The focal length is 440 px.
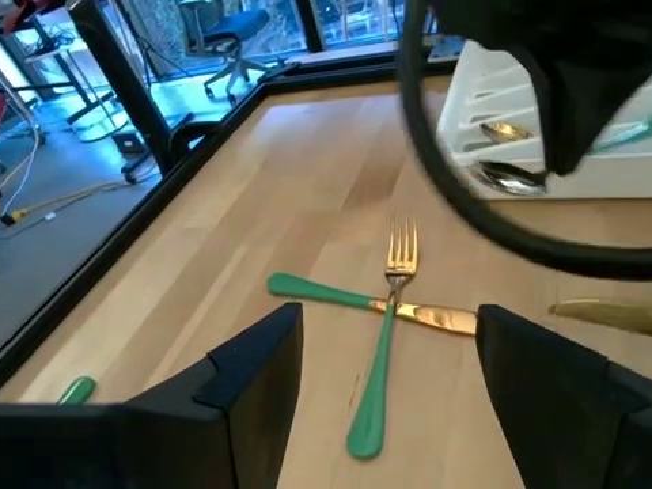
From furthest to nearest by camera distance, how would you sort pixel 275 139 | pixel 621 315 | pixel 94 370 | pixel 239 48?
pixel 239 48
pixel 275 139
pixel 94 370
pixel 621 315

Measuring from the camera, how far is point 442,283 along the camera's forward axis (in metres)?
0.347

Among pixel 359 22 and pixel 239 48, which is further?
pixel 239 48

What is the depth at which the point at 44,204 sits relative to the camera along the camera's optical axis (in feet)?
9.984

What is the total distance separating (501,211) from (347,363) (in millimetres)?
199

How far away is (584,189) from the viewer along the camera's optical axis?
36.1 centimetres

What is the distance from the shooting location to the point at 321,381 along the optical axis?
0.312 meters

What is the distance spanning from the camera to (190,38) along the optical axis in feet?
11.808

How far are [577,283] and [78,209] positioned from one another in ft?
10.174

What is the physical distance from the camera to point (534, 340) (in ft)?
0.266

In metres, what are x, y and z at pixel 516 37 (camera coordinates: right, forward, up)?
(0.070, 0.159, 0.076)

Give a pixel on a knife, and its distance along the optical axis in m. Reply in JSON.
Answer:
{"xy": [366, 302], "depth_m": 0.350}

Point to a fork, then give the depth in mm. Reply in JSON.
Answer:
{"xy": [387, 333], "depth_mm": 321}

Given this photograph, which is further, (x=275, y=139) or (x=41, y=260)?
(x=41, y=260)

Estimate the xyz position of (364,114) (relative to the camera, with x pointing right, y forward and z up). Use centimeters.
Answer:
(5.5, 61.7, 18.2)

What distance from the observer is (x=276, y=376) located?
0.268 feet

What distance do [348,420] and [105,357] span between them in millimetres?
237

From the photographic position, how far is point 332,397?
0.985ft

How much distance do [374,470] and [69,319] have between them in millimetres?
350
